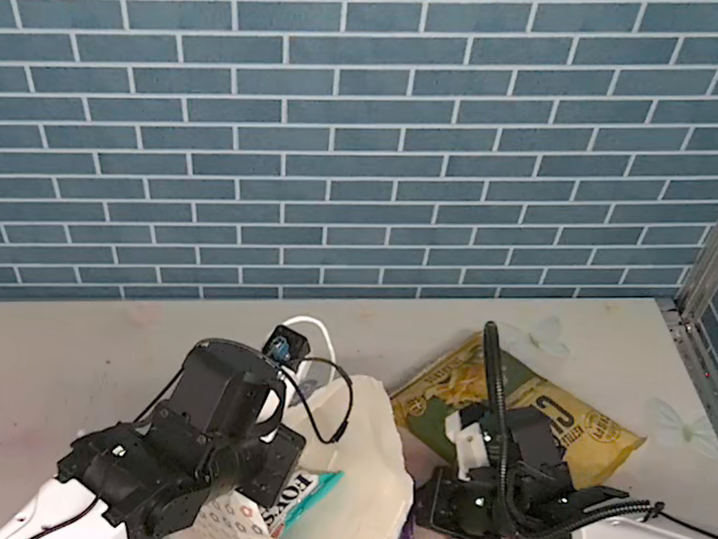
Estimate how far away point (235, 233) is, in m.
1.18
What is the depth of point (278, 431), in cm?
69.1
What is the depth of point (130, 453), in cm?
55.0
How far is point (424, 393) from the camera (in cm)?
105.1
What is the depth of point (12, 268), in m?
1.23
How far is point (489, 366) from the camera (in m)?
0.78
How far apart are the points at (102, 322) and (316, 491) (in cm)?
47.0
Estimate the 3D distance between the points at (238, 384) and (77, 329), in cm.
70.7
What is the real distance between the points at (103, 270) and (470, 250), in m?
0.55
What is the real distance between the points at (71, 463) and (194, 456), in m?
0.09
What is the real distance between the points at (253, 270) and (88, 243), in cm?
24.7
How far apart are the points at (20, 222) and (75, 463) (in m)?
0.73
